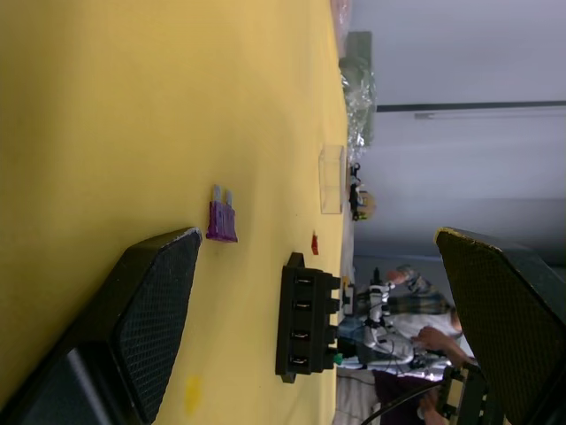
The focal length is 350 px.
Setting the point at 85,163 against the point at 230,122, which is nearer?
the point at 85,163

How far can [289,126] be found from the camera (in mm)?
243

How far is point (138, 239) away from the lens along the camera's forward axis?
81 millimetres

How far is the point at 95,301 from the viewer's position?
0.062 m

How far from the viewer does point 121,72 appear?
0.078m

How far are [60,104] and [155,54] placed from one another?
3.5cm

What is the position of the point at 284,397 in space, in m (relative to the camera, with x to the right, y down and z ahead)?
(0.002, 0.131, 0.235)

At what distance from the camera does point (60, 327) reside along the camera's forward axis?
6.1cm

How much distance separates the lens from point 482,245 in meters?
0.077

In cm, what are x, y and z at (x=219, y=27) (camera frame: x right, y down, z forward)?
(-2.2, -6.5, 12.7)

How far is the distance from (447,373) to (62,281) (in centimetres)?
33.1

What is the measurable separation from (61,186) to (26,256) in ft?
0.044

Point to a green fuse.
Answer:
(338, 358)

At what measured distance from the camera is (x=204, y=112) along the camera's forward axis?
0.378 feet

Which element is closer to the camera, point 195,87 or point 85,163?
point 85,163

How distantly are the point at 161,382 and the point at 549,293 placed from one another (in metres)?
0.076

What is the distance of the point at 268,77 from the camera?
186mm

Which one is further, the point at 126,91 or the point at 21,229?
the point at 126,91
